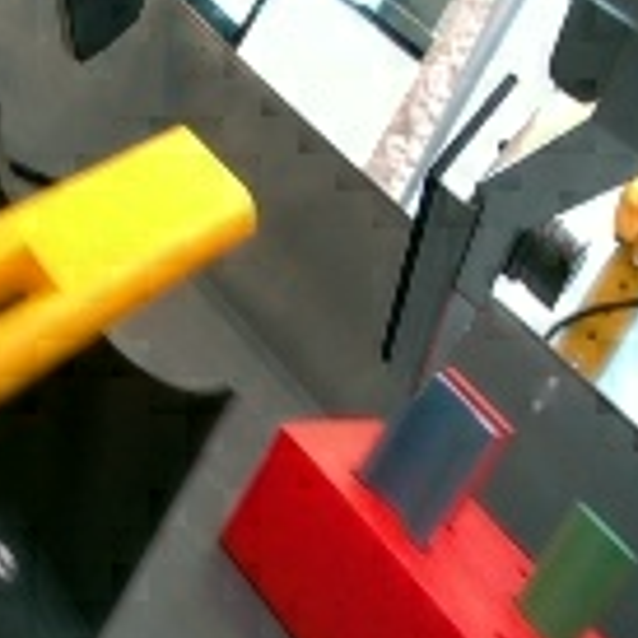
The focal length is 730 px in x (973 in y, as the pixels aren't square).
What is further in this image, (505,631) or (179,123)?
(179,123)

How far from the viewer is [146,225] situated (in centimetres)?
22.1

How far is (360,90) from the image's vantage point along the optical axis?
97.89 inches

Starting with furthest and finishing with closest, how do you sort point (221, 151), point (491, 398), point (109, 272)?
1. point (221, 151)
2. point (491, 398)
3. point (109, 272)

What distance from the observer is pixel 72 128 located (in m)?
0.546

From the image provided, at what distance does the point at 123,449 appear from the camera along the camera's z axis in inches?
8.03

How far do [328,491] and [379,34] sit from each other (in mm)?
2329

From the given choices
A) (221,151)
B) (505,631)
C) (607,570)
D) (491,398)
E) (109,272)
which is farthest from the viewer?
(221,151)

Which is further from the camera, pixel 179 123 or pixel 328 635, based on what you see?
pixel 179 123

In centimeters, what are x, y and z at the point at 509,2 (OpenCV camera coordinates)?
(48.8, -61.8, 196.0)

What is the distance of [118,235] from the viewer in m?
0.214

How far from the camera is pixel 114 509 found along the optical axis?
0.204 m

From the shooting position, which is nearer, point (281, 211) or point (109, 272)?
point (109, 272)

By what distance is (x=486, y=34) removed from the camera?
201.9cm

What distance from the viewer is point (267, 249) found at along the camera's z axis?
2.184 ft

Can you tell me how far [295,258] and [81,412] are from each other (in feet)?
1.495

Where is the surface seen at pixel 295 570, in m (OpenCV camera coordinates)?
(-0.010, 0.079, 0.309)

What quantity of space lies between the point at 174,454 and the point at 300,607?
0.128 m

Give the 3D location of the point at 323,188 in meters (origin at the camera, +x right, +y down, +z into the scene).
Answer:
(0.003, -0.089, 0.666)

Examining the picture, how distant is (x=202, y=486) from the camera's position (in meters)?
0.347

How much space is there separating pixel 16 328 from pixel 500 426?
0.873 ft

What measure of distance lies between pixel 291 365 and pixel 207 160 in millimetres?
399

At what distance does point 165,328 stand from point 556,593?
0.261 metres
